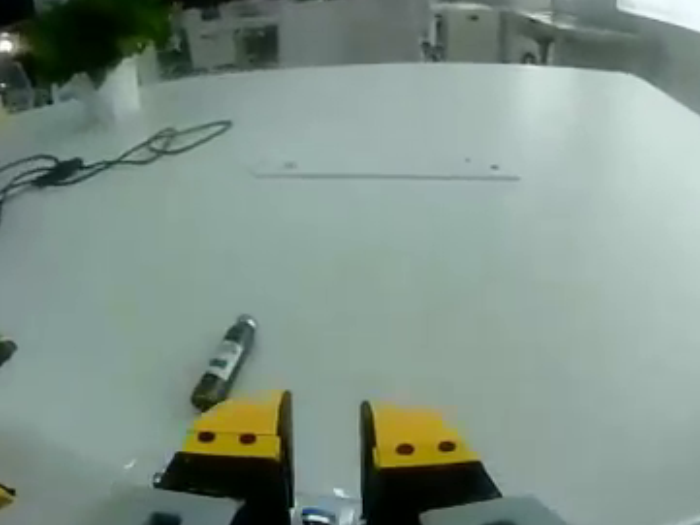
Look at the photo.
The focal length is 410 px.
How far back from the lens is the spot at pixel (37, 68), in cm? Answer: around 56 centimetres
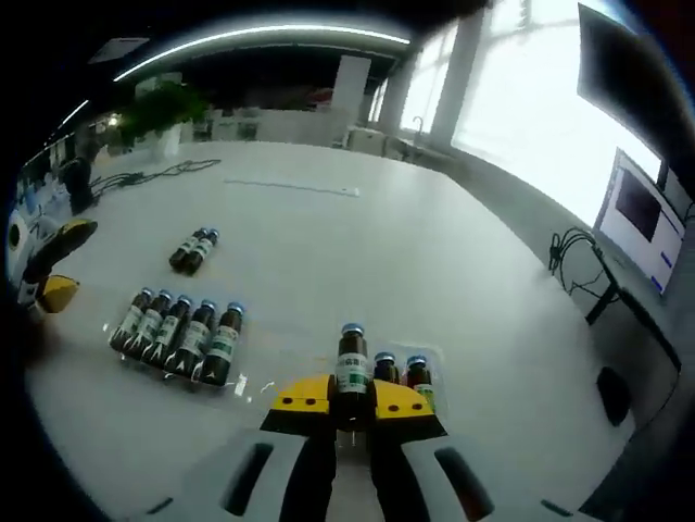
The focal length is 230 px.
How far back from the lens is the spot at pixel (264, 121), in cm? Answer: around 101 centimetres
